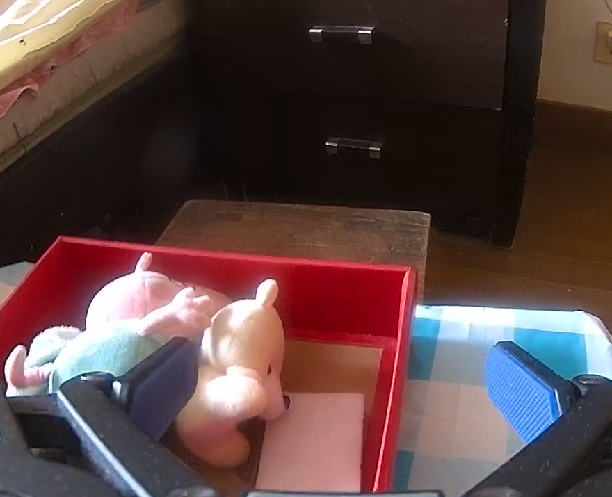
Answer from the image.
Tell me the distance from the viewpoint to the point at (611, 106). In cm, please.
about 93.8 cm
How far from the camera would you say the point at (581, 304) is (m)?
about 0.706 m
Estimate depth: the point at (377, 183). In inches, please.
about 32.6 in
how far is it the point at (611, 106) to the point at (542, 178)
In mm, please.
about 239 mm
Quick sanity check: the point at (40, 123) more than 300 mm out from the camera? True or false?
true
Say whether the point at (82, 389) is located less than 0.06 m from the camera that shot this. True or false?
false
